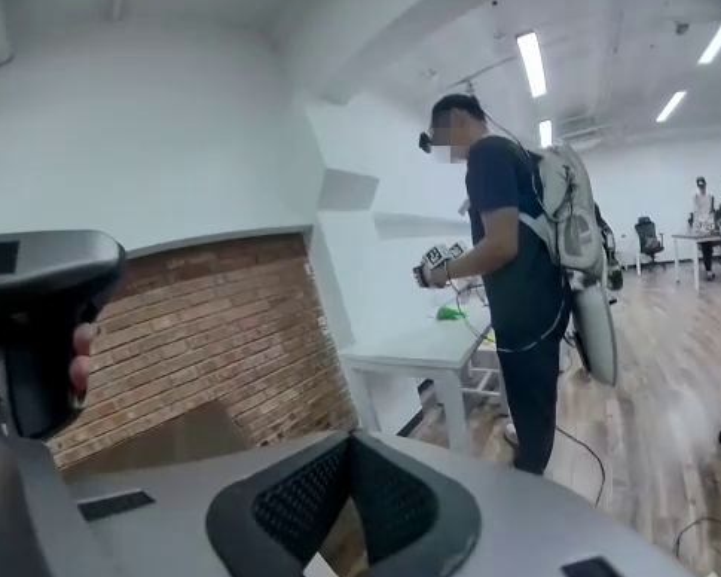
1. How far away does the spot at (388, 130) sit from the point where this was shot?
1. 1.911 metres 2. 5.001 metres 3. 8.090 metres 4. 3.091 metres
1. 1.911 metres
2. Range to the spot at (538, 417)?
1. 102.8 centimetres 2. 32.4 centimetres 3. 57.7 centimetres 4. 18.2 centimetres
3. 57.7 centimetres
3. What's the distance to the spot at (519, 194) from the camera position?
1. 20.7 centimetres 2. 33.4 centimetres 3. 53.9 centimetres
3. 53.9 centimetres
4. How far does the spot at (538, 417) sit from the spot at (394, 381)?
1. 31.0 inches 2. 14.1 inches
1. 31.0 inches
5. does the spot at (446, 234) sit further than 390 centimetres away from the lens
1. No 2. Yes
1. No
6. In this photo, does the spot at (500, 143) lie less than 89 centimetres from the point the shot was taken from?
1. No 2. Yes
2. Yes
